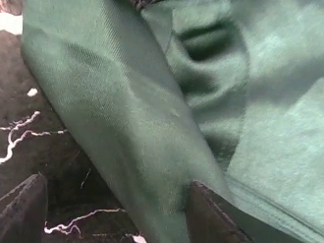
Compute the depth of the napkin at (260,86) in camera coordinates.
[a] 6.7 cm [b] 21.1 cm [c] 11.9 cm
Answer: b
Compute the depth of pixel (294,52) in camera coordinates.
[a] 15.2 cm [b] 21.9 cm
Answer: b
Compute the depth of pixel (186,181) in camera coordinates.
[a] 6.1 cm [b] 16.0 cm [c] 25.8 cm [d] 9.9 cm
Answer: b
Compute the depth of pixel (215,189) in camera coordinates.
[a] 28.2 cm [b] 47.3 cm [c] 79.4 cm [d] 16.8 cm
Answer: d
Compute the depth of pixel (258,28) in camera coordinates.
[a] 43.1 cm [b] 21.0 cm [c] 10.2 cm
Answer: b
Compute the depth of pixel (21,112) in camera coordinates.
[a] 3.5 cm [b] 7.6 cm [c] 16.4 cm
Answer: c
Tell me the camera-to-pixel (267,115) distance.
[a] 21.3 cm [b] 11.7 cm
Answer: a
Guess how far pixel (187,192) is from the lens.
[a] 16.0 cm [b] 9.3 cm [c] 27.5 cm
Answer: a
